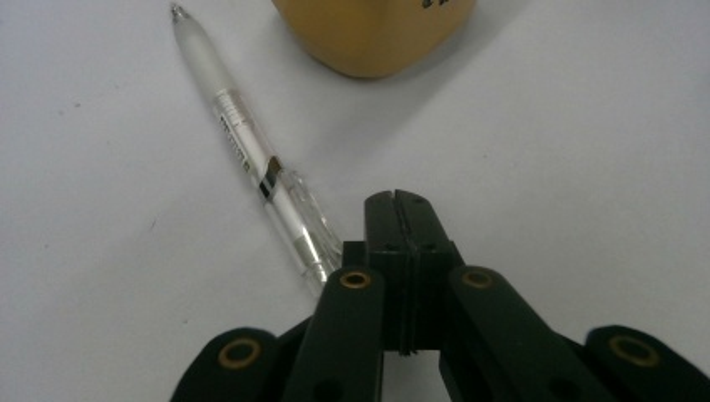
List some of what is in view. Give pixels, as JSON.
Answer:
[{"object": "clear pen", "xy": [252, 158]}]

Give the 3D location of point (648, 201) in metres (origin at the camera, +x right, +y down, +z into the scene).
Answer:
(0.099, 0.000, 0.122)

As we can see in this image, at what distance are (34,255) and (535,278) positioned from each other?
0.157 meters

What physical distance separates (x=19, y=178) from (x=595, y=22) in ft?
0.746

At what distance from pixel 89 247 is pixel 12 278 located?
2.3 centimetres

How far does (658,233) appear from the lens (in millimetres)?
118

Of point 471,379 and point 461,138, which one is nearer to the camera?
point 471,379

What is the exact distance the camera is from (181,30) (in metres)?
0.144

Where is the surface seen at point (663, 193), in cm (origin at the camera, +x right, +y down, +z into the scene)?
(10.5, -0.3, 12.3)

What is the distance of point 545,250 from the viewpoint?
0.116 metres

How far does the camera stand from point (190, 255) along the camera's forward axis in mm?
114

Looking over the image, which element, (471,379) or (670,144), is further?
(670,144)

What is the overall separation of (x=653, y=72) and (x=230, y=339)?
0.579ft

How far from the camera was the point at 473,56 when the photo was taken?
14.4 centimetres

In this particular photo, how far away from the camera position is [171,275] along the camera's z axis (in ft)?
0.366

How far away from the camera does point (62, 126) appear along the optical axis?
13.0 centimetres

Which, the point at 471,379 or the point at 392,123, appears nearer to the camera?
the point at 471,379

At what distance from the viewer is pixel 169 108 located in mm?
134
